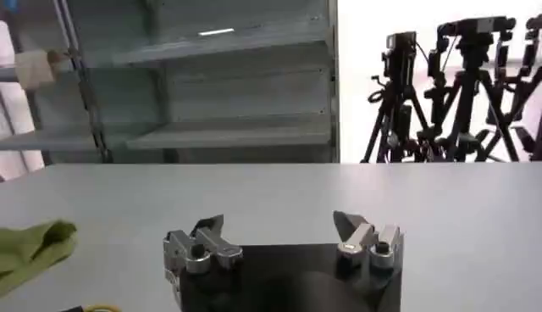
Operator: what is distance of the surface at (283, 186) to the camera
In centimetres, please.
Robot: The surface at (283, 186) sits about 50 centimetres away.
Operator: Depth estimate for the surface at (182, 188), please. In centimetres, please.
Robot: About 53 centimetres.
Operator: Between the surface at (400, 48) and the surface at (206, 100), which is at greater depth?
Robot: The surface at (206, 100), it's more distant.
Operator: Which is nearest the camera out of the surface at (10, 143) and the surface at (444, 172)?
Robot: Closer: the surface at (444, 172)
Operator: Could you estimate how far the surface at (166, 80) is from the camera, in centimetres?
Robot: Its depth is about 151 centimetres.
